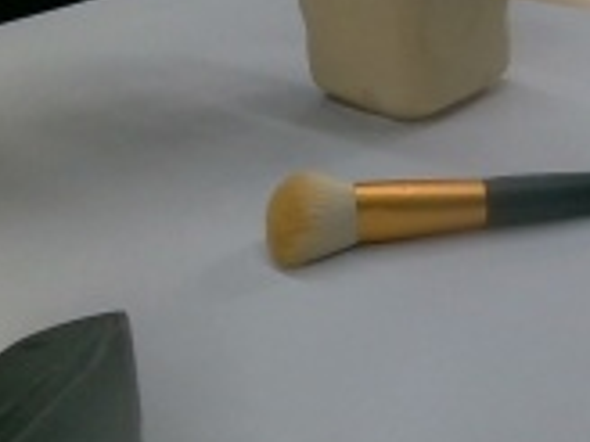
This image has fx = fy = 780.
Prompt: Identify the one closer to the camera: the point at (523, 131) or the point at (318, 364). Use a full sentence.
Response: In the comparison between the point at (523, 131) and the point at (318, 364), the closer to the camera is the point at (318, 364).

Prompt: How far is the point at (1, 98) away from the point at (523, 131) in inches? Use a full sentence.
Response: In the real scene, the point at (1, 98) and the point at (523, 131) are separated by 11.3 in, point to point.

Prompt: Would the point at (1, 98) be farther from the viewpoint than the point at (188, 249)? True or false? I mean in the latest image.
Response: True.

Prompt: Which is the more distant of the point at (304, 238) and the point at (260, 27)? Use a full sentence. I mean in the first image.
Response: In terms of distance to the camera, between the point at (304, 238) and the point at (260, 27) the larger belongs to the point at (260, 27).

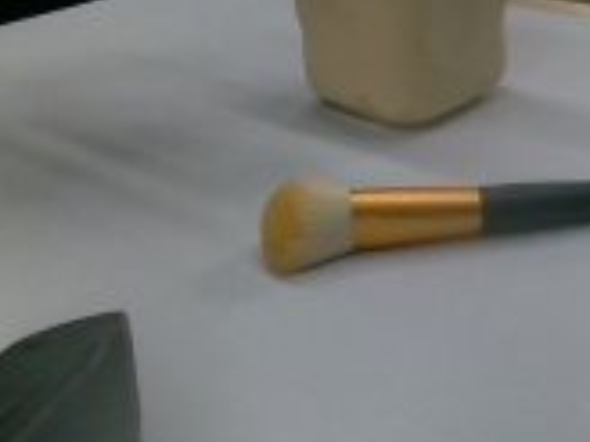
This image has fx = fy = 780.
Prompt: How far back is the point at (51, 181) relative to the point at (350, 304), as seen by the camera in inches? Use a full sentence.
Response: The extra depth of the point at (51, 181) over the point at (350, 304) is 4.4 in.

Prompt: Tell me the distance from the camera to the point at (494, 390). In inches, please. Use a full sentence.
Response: The camera's distance to the point at (494, 390) comes out to 8.2 in.

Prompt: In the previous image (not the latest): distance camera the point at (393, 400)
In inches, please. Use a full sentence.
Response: The camera's distance to the point at (393, 400) comes out to 8.3 in.

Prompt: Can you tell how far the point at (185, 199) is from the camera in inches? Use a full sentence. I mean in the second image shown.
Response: The point at (185, 199) has a depth from the camera of 13.1 in.

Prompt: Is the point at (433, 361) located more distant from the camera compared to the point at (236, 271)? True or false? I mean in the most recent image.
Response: False.

